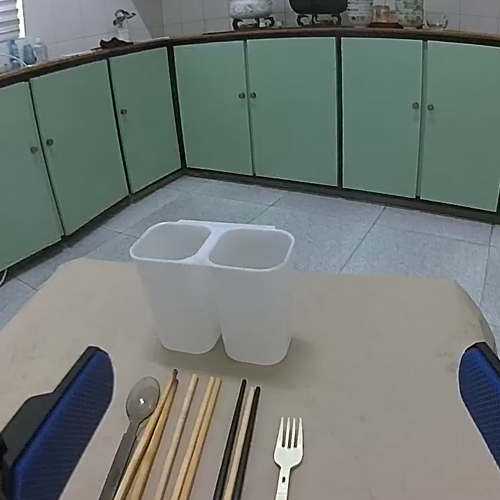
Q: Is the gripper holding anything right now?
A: No, nothing
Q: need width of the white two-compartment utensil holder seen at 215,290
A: 14.5 centimetres
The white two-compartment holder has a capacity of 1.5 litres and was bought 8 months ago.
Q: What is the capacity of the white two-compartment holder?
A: 1.5 litres
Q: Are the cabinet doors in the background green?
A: Yes, the cabinet doors are green.
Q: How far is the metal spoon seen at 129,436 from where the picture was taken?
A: 33.2 centimetres
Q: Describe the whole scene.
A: A beige table in a kitchen has an empty white two-compartment holder on it, with a spoon, several chopsticks and a pale fork laid out in front. Two blue and black gripper fingers reach in from the sides. Behind the table are a grey tiled floor and a row of green cabinets with items on the counter.
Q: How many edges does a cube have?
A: 12 edges
